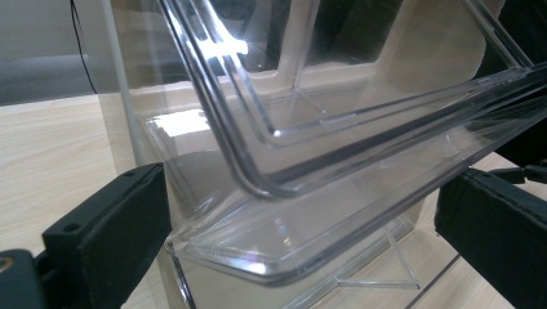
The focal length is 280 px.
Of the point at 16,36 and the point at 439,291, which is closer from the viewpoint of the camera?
the point at 439,291

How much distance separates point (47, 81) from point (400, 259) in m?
1.615

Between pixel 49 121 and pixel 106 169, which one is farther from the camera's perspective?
pixel 49 121

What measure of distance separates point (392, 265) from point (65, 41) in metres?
1.529

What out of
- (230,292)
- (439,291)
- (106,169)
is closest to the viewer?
(230,292)

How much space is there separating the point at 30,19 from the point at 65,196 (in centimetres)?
129.5

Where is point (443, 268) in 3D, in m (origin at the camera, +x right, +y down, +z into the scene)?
(0.170, 0.115, 0.279)

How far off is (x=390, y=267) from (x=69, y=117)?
40.0 cm

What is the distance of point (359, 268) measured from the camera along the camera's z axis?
0.261 metres

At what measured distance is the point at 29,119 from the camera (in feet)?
1.061

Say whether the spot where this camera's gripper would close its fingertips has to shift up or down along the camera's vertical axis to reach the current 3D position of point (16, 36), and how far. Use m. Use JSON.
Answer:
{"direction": "up", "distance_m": 0.487}

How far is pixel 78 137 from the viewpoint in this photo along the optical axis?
1.043 ft

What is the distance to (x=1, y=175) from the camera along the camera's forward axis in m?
0.261

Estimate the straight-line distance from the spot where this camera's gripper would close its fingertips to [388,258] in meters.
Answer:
0.216

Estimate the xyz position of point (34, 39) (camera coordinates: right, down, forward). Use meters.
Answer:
(-1.002, -0.485, 1.164)

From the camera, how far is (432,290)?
0.850ft

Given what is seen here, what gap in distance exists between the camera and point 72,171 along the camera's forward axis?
28.0 cm

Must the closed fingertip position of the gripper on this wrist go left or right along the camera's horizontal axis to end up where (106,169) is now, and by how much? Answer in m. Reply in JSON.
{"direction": "left", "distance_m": 0.185}

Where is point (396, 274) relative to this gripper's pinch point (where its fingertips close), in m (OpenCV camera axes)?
(0.107, 0.107, 0.151)

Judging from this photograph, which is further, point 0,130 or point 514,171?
point 514,171

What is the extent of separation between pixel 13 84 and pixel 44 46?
0.235 metres

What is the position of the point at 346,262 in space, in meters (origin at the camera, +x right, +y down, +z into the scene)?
(0.069, 0.101, 0.263)

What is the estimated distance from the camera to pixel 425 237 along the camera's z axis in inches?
11.98

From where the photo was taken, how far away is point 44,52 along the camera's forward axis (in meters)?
1.211

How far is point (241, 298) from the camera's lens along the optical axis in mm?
221

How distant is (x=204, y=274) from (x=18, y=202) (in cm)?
17.8

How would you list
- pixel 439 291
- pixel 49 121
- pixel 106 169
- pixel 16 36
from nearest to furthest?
pixel 439 291, pixel 106 169, pixel 49 121, pixel 16 36
